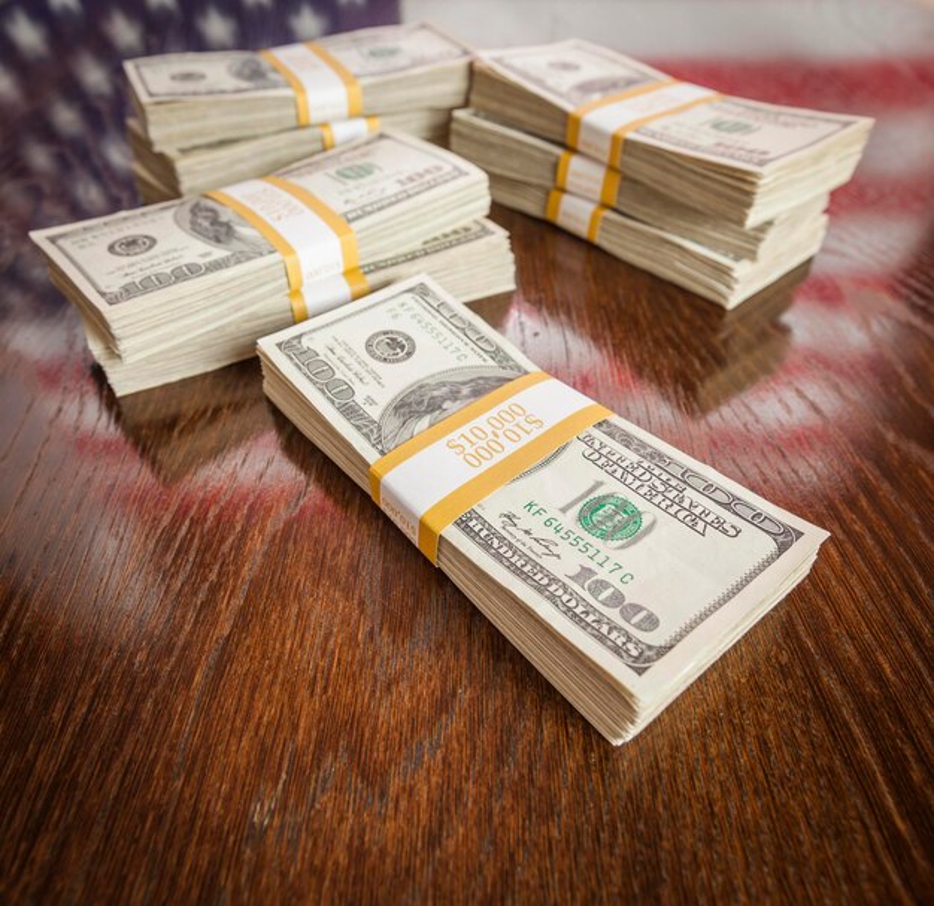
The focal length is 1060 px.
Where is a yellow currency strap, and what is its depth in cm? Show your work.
Location: (493, 473)
Opposite edges: (376, 503), (597, 405)
Apparent span = sqrt((597 - 376)^2 + (503 - 405)^2) = 242 px
Real span ≈ 6.6 cm
Distance = focal length * real span / apparent span = 1060 * 6.6 / 242 = 28.9 cm
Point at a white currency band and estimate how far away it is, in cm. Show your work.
Location: (455, 467)
Opposite edges: (382, 509), (570, 387)
Apparent span = sqrt((570 - 382)^2 + (509 - 387)^2) = 224 px
Real span ≈ 6.1 cm
Distance = focal length * real span / apparent span = 1060 * 6.1 / 224 = 28.9 cm
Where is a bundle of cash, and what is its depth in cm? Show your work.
Location: (540, 500)
Opposite edges: (294, 326), (733, 639)
Apparent span = sqrt((733 - 294)^2 + (639 - 326)^2) = 539 px
Real span ≈ 14.4 cm
Distance = focal length * real span / apparent span = 1060 * 14.4 / 539 = 28.3 cm
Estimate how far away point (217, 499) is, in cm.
30.9
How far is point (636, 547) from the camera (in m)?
0.272
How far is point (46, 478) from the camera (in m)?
0.314
